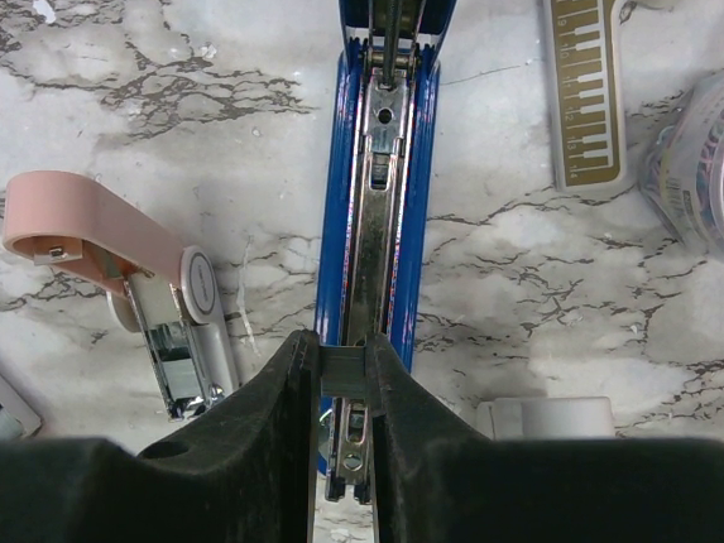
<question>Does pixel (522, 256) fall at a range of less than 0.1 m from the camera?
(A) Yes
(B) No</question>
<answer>(B) No</answer>
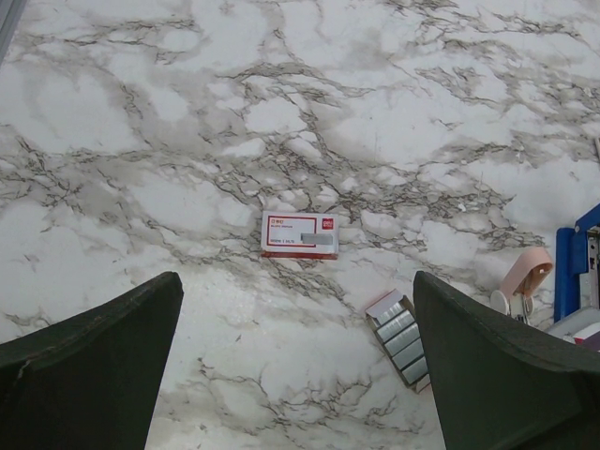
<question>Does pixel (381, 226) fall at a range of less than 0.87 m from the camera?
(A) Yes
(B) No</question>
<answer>(A) Yes</answer>
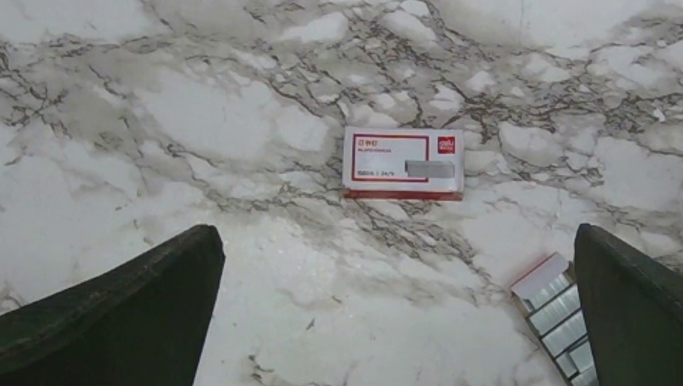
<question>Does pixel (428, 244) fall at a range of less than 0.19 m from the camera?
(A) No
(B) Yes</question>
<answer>(A) No</answer>
